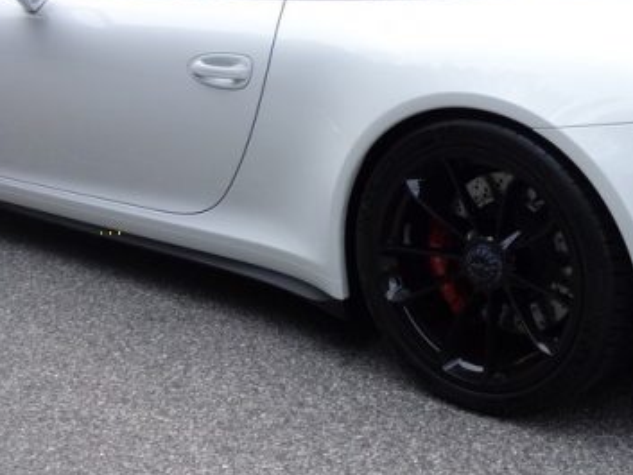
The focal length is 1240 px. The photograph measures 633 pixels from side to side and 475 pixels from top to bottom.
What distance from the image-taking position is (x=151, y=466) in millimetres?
2977

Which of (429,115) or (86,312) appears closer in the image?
(429,115)

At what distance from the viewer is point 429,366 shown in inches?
125

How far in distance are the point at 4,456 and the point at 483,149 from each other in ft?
4.37

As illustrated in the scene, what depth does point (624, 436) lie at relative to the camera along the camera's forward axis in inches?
117

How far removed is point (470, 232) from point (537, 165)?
0.29m

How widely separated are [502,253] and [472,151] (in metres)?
0.25

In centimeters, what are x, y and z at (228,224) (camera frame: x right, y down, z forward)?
(-25, -4, 358)

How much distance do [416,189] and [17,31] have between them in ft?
5.48

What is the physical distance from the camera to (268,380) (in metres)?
3.39

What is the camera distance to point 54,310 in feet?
12.9

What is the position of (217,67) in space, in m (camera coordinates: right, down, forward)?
(-0.27, -0.47, 3.46)

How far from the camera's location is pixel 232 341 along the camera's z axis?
144 inches

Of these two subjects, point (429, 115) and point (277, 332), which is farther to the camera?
point (277, 332)

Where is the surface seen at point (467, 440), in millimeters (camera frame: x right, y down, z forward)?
(364, 488, 3013)

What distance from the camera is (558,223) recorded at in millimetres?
2813

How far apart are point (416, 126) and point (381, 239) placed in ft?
1.02

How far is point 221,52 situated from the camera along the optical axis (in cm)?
345

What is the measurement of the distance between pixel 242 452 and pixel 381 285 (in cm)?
55

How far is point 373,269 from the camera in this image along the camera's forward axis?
3211mm
